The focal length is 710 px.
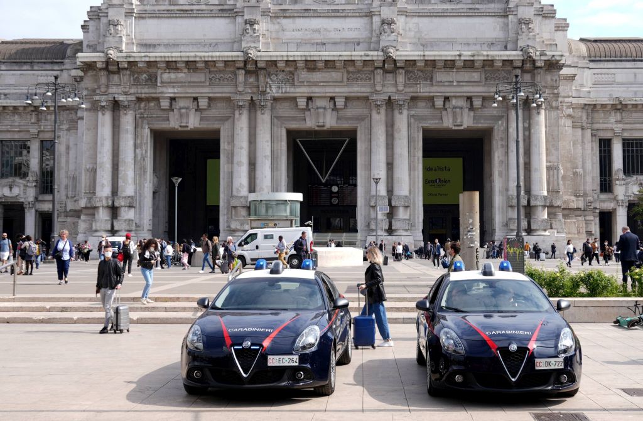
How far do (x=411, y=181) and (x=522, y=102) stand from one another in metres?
9.53

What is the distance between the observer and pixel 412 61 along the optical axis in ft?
163

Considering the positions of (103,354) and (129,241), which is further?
(129,241)

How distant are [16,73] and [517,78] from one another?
4736cm

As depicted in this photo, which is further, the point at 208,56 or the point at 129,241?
the point at 208,56

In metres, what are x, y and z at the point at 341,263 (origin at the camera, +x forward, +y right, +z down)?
(37.78, 1.05, 2.80)

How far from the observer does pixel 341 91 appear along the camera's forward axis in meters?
50.1

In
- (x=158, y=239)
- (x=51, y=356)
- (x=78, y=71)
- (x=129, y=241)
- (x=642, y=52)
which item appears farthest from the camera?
(x=642, y=52)

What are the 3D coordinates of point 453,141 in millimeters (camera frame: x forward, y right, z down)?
(61656, 11390, -5981)

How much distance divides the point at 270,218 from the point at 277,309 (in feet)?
109

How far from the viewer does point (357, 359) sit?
11.6 meters

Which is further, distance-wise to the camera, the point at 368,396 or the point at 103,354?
the point at 103,354

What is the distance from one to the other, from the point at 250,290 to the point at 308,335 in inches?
67.3

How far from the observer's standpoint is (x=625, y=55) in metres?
66.4

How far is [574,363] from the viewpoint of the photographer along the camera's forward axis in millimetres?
8422

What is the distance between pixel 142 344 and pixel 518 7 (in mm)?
43949

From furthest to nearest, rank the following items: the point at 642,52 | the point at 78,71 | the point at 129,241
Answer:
the point at 642,52, the point at 78,71, the point at 129,241

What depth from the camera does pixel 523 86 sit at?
4938 centimetres

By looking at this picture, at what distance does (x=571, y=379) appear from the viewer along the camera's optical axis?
8.35m

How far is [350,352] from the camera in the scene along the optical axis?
11.4 metres

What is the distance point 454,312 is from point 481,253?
37.4 m

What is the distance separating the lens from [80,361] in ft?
37.2

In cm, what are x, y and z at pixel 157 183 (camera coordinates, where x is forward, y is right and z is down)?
(5381, -1241, -204)
